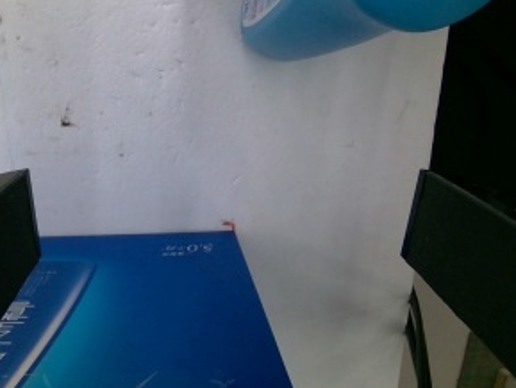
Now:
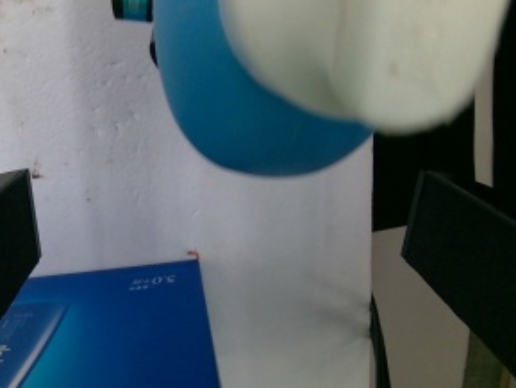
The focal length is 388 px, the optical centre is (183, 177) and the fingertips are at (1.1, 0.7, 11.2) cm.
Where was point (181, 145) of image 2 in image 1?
[229, 103]
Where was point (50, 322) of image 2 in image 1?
[77, 283]
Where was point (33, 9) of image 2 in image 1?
out of view
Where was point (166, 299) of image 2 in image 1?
[205, 270]
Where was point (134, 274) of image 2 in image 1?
[167, 240]
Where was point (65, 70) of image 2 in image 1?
[110, 6]
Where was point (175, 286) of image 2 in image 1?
[215, 257]
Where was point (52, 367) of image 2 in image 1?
[84, 329]
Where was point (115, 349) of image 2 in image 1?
[155, 315]
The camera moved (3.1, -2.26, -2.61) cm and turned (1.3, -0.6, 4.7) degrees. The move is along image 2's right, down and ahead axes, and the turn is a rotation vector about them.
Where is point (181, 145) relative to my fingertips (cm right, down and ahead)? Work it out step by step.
Same point in image 1: (229, 103)
Lens distortion: small
Corrected for the turn = (229, 103) rotated by (-1.3, 0.6, -4.7) degrees = (227, 108)
Parallax in x = 227 - 181 = 46 px
Pixels from centre = 227 - 183 = 44 px
Depth = (focal length × move right - pixels from centre × move ahead) / parallax = (388 × 3.1 - 44 × (-2.61)) / 46 = (1202.8 - (-114.84)) / 46 = 1317.64 / 46 = 28.6 cm
Right of the camera = (x - centre x) × depth / focal length = (181 - 183) × 28.6 / 388 = -0.1 cm
Down from the camera = (y - centre y) × depth / focal length = (145 - 177) × 28.6 / 388 = -2.4 cm
Offset = (right, down, depth) - fingertips = (-0.1, -2.4, 28.6) - (1.1, 0.7, 11.2) = (-1.2, -3.1, 17.4) cm
Would the fingertips close on that exact spot? no
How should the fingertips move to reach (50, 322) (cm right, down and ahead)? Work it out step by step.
Same point in image 1: (77, 283)
Lens distortion: small
Corrected for the turn = (77, 283) rotated by (-1.3, 0.6, -4.7) degrees = (90, 300)
Parallax in x = 90 - 50 = 40 px
Pixels from centre = 90 - 183 = -93 px
Depth = (focal length × move right - pixels from centre × move ahead) / parallax = (388 × 3.1 - (-93) × (-2.61)) / 40 = (1202.8 - 242.73) / 40 = 960.07 / 40 = 24.0 cm
Right of the camera = (x - centre x) × depth / focal length = (50 - 183) × 24.0 / 388 = -8.2 cm
Down from the camera = (y - centre y) × depth / focal length = (322 - 177) × 24.0 / 388 = 9.0 cm
Offset = (right, down, depth) - fingertips = (-8.2, 9.0, 24.0) - (1.1, 0.7, 11.2) = (-9.3, 8.3, 12.8) cm
Would the fingertips close on that exact spot? no
